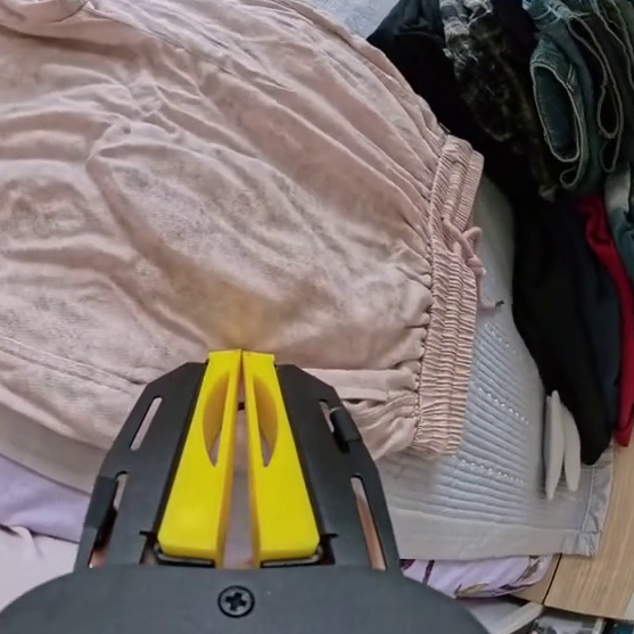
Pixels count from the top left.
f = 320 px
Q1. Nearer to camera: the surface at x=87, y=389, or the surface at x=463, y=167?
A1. surface at x=87, y=389

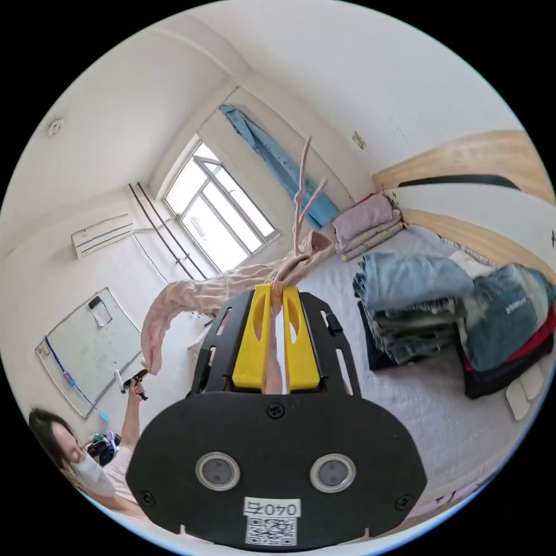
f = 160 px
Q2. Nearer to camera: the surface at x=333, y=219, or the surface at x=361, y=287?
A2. surface at x=361, y=287

